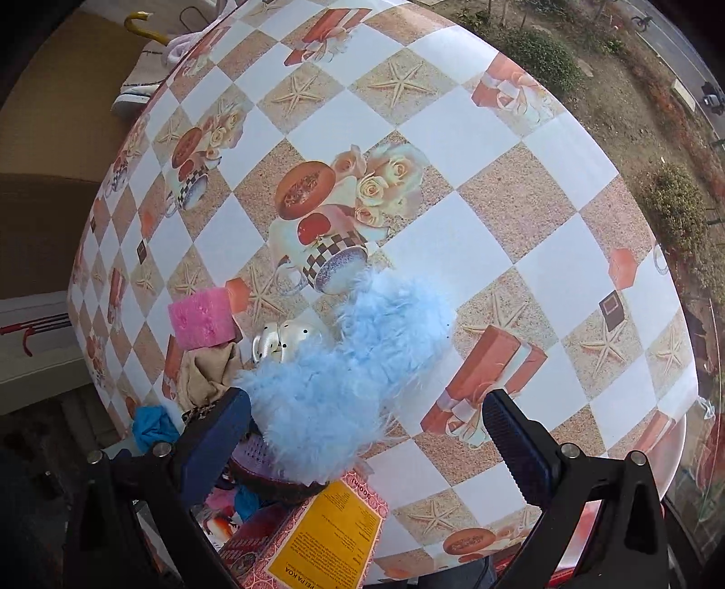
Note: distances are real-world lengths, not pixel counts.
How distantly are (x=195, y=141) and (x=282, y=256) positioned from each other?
18.2cm

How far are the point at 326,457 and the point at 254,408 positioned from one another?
0.134 feet

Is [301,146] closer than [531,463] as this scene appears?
No

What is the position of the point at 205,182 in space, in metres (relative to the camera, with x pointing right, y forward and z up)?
(-0.154, 0.218, 0.123)

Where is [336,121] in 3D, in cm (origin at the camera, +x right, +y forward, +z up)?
(-2.2, 18.0, 14.6)

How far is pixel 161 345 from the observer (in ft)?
0.857

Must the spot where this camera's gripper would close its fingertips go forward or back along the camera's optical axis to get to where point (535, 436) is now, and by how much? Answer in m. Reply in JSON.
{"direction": "back", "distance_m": 0.059}

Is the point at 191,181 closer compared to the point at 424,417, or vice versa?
the point at 424,417

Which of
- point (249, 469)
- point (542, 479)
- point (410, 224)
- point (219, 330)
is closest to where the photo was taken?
point (542, 479)

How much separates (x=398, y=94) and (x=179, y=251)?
0.818 ft

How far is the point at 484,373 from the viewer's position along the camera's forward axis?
179mm

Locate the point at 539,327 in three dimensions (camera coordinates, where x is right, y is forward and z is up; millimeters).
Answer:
(119, 164, -12)

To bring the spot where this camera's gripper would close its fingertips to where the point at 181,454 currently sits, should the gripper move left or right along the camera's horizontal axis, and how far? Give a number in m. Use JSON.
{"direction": "left", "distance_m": 0.056}

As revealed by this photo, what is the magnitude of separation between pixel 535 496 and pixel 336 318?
167 mm

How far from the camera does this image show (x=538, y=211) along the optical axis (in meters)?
0.154

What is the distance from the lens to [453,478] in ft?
0.633

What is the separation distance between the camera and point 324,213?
0.632ft

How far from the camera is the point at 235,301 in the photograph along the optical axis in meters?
0.222

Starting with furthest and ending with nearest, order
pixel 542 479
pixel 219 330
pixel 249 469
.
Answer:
pixel 219 330, pixel 249 469, pixel 542 479

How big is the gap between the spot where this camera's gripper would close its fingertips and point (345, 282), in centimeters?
8.8

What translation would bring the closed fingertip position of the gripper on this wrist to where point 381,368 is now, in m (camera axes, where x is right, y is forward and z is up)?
(0.007, 0.009, 0.007)

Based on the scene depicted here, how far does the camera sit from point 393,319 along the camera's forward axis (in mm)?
149

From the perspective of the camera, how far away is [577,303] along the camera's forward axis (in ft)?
0.504

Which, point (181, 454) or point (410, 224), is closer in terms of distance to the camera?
point (181, 454)

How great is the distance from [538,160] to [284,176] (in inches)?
7.51

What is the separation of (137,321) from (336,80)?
35.2 cm

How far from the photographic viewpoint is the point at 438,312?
0.159 meters
